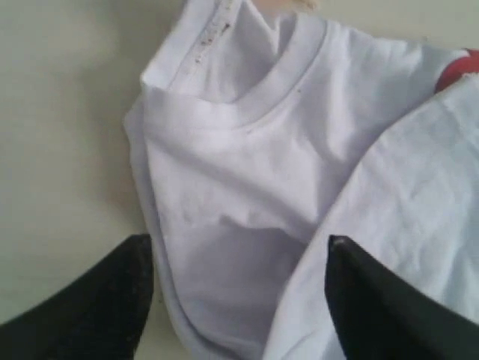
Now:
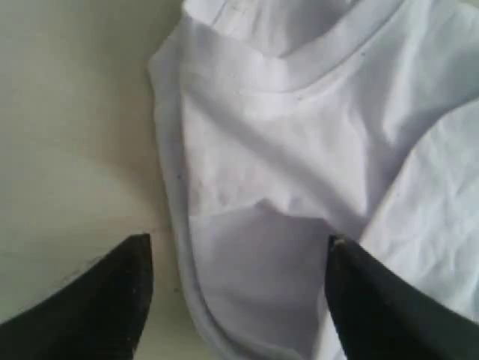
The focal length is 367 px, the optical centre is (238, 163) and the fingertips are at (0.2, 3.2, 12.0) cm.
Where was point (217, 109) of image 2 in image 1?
[173, 148]
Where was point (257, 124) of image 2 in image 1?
[208, 156]
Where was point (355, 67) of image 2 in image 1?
[295, 101]
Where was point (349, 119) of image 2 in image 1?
[297, 143]
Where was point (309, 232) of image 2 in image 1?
[270, 241]
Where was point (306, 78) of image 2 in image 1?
[254, 115]
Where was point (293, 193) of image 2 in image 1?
[251, 209]
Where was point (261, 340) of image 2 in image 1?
[231, 337]
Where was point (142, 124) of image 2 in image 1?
[123, 167]
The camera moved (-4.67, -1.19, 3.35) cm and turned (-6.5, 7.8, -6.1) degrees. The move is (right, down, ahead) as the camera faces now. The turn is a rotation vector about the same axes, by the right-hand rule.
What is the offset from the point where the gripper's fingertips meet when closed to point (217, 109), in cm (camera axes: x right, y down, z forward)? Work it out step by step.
In image 1: (173, 148)
Lens distortion: small
With the camera's turn undone = (173, 148) rotated by (6.5, -7.8, 6.1) degrees = (123, 95)
Disparity in x = 123 - 217 = -94 px
Pixels from centre = 123 - 238 = -115 px
Depth = (focal length * move right - pixels from centre * move ahead) / disparity = (367 * (-4.67) - (-115) * 3.35) / (-94) = (-1713.89 - (-385.25)) / (-94) = -1328.64 / (-94) = 14.1 cm
Right of the camera = (x - centre x) * depth / focal length = (217 - 238) * 14.1 / 367 = -0.8 cm
Down from the camera = (y - centre y) * depth / focal length = (109 - 163) * 14.1 / 367 = -2.1 cm
Offset = (right, down, depth) - fingertips = (-0.8, -2.1, 14.1) - (0.2, 3.2, 12.0) = (-1.0, -5.3, 2.1) cm
Between the fingers? no
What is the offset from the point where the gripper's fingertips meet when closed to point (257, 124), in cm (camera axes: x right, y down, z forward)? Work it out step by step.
In image 1: (208, 156)
Lens distortion: small
With the camera's turn undone = (208, 156) rotated by (6.5, -7.8, 6.1) degrees = (160, 108)
Disparity in x = 160 - 257 = -97 px
Pixels from centre = 160 - 238 = -78 px
Depth = (focal length * move right - pixels from centre * move ahead) / disparity = (367 * (-4.67) - (-78) * 3.35) / (-97) = (-1713.89 - (-261.3)) / (-97) = -1452.59 / (-97) = 15.0 cm
Right of the camera = (x - centre x) * depth / focal length = (257 - 238) * 15.0 / 367 = 0.8 cm
Down from the camera = (y - centre y) * depth / focal length = (124 - 163) * 15.0 / 367 = -1.6 cm
Offset = (right, down, depth) - fingertips = (0.8, -1.6, 15.0) - (0.2, 3.2, 12.0) = (0.6, -4.8, 3.0) cm
Between the fingers? no
